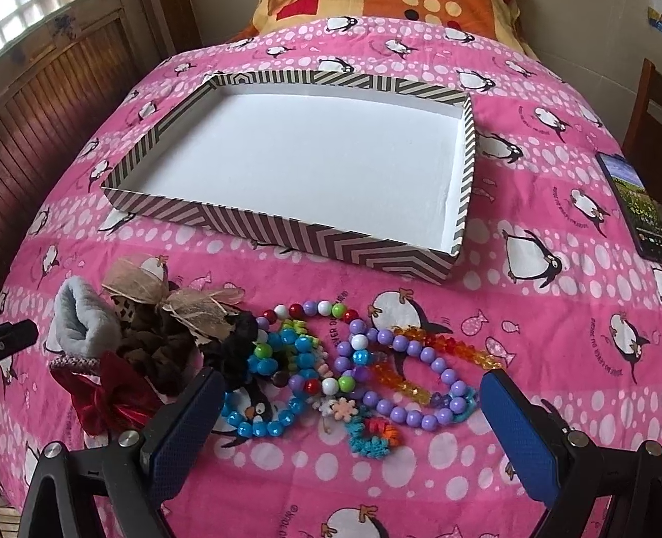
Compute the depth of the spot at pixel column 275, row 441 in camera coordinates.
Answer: Somewhere near 6 in.
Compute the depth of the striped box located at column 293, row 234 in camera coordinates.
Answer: Somewhere near 8 in.
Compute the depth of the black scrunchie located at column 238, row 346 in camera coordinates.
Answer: Somewhere near 6 in.
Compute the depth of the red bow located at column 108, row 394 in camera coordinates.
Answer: Somewhere near 5 in.
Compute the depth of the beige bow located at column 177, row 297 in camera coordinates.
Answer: Somewhere near 7 in.
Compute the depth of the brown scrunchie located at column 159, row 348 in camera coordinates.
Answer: Somewhere near 6 in.
